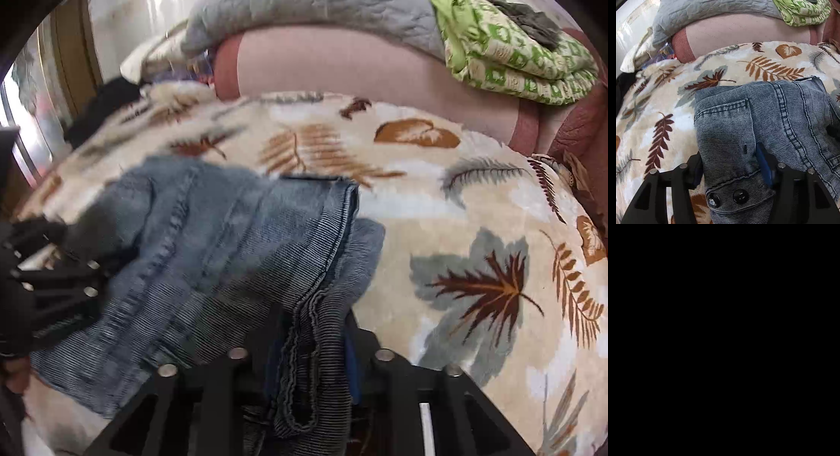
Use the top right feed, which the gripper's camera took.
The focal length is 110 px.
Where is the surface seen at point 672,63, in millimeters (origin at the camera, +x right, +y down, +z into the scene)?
(-262, -234, 408)

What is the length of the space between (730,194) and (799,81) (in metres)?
0.178

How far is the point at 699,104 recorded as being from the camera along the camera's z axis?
0.134 m

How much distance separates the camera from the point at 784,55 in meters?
0.282

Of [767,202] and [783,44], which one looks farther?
[783,44]

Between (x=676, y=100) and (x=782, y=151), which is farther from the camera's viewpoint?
(x=676, y=100)

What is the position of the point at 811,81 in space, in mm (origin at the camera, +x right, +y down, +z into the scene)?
(139, -55, 130)

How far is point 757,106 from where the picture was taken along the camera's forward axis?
118 mm

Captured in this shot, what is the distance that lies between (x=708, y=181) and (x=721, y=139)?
0.147 feet

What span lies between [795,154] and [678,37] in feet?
1.859

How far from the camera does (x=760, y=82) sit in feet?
0.441

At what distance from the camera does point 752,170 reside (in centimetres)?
8.7

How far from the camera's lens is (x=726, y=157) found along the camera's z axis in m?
0.093

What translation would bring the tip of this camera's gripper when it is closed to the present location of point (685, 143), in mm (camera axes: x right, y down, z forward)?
(-76, 10, 35)

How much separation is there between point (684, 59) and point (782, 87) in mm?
463

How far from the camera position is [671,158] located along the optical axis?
0.151 meters

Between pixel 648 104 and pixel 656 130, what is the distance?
13.3cm

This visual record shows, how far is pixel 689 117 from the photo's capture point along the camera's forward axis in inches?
7.71

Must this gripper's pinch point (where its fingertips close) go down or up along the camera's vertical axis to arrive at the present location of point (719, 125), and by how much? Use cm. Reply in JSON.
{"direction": "up", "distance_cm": 2.8}

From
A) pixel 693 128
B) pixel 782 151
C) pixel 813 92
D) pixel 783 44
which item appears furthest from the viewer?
pixel 783 44

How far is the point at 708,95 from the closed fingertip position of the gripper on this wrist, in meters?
0.073

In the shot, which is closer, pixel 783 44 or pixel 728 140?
pixel 728 140

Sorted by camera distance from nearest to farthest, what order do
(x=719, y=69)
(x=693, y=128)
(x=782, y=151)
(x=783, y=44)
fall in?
1. (x=782, y=151)
2. (x=693, y=128)
3. (x=719, y=69)
4. (x=783, y=44)

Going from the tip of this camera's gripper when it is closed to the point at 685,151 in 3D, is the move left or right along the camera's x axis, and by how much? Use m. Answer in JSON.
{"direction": "left", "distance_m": 0.074}

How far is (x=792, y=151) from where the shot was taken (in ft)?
0.296

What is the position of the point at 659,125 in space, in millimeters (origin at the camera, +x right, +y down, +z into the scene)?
(-155, 29, 200)

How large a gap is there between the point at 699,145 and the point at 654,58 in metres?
0.549
